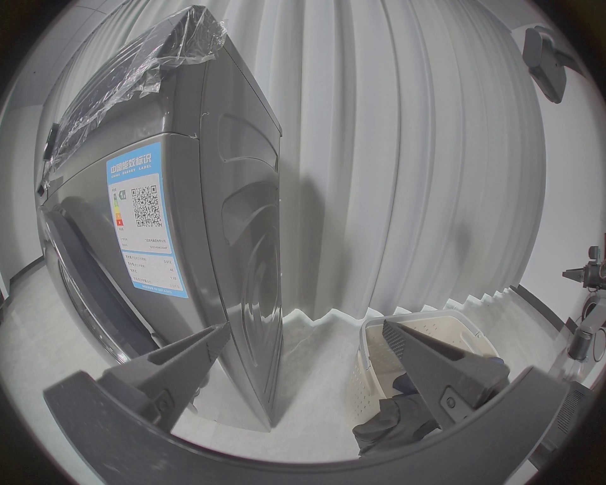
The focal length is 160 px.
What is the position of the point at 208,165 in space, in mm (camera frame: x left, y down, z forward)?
(73, -59, 110)

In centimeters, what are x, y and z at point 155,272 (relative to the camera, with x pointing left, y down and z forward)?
(11.3, 2.4, 9.8)

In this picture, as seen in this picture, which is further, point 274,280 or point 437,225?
point 437,225

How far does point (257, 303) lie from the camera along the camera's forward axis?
262mm

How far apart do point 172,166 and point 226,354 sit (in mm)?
180

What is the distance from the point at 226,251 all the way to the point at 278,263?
1.118ft

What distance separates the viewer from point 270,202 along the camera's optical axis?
0.34 metres

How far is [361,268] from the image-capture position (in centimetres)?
72.2

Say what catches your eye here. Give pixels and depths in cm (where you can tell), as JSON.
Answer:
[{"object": "basket", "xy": [428, 313], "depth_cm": 40.7}, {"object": "blue label", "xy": [146, 221]}, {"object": "washing machine", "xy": [239, 240], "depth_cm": 18.4}, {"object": "black garment", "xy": [390, 423]}]

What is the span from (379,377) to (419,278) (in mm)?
533

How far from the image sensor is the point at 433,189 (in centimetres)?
62.4

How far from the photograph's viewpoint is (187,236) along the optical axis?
3.82 inches

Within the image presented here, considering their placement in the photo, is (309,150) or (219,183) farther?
(309,150)

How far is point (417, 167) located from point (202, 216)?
76.1 centimetres

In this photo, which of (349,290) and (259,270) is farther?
(349,290)

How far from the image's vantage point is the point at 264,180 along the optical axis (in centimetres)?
27.9

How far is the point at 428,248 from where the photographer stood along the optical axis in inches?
27.45

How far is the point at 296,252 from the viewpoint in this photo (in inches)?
29.07
